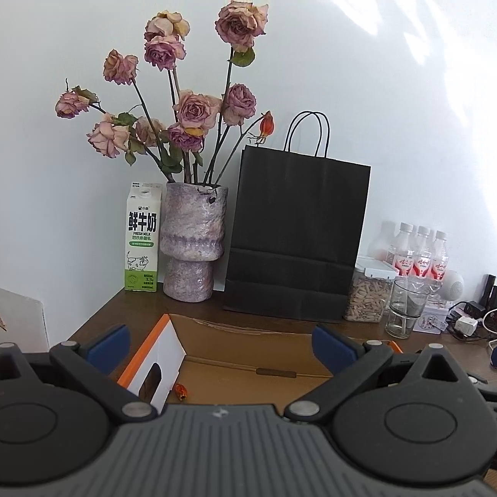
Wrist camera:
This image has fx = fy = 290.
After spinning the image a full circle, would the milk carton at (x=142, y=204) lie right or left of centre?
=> Left
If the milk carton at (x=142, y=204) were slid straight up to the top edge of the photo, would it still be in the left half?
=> Yes
